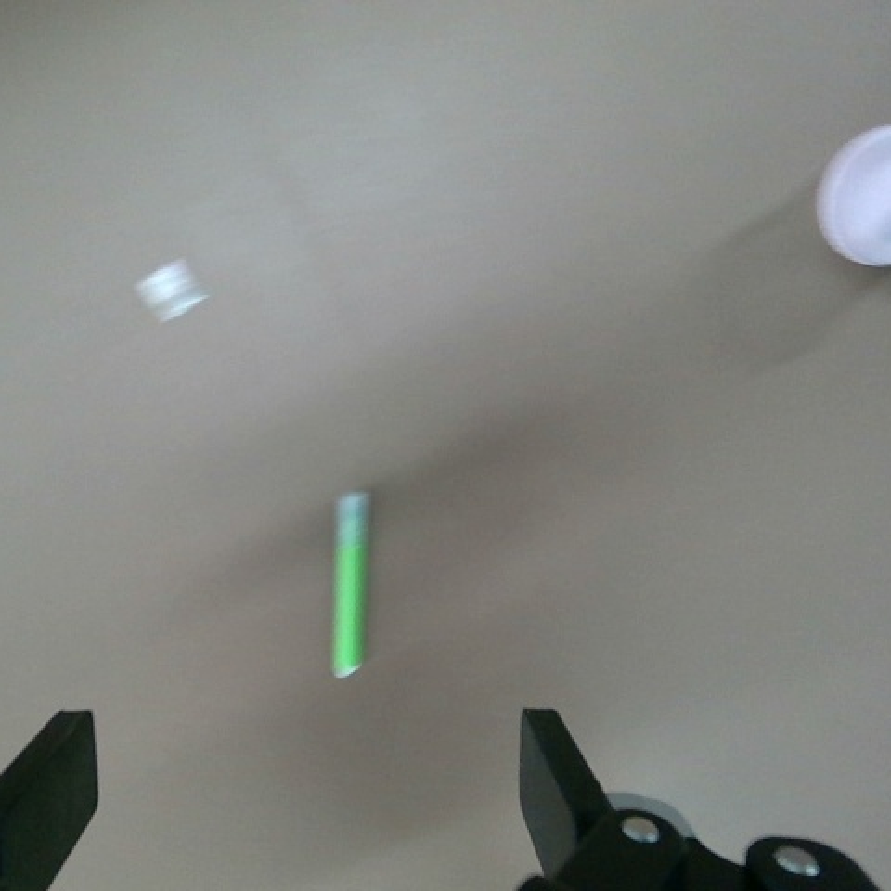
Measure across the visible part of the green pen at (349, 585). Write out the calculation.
Physical span ≈ 13.3 cm
Opposite edges: (347, 675), (353, 493)
Span in pixels = √((353 − 347)² + (675 − 493)²) = 182 px
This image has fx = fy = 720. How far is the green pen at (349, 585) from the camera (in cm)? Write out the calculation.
Distance from the camera = focal length × physical span ÷ span in pixels = 720 × 13.3 ÷ 182 = 52.6 cm
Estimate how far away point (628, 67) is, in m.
0.428
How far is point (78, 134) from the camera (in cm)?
43.9
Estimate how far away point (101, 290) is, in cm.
46.2
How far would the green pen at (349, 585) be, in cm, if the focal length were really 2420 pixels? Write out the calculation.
Distance from the camera = focal length × physical span ÷ span in pixels = 2420 × 13.3 ÷ 182 = 176.8 cm
